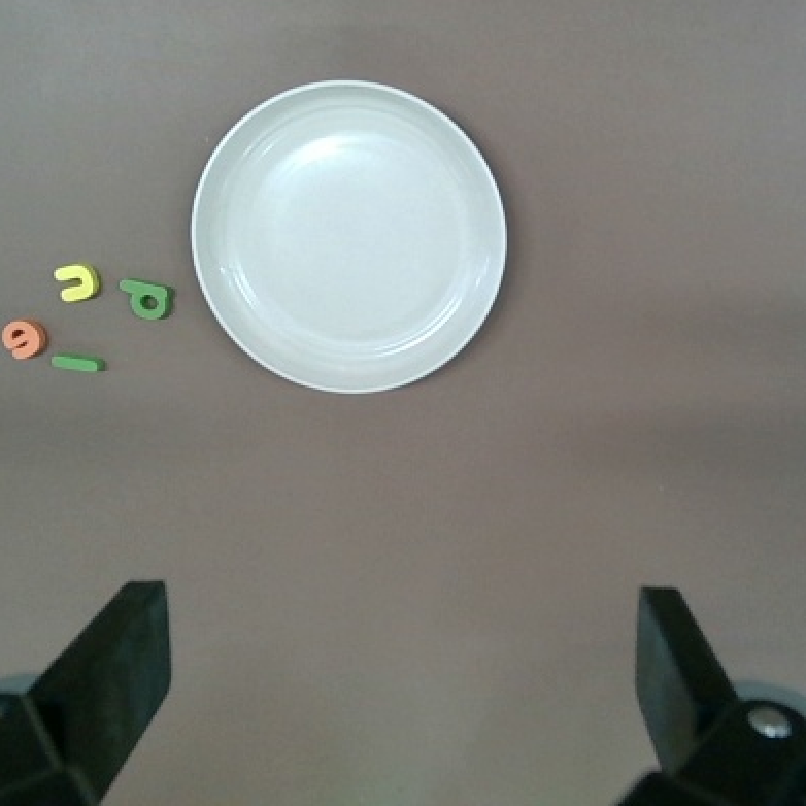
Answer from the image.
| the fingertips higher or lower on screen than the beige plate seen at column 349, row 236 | lower |
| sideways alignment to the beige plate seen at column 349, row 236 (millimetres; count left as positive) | 60 |
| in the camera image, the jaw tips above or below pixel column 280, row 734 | above |
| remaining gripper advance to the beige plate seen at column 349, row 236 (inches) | 14.6 |
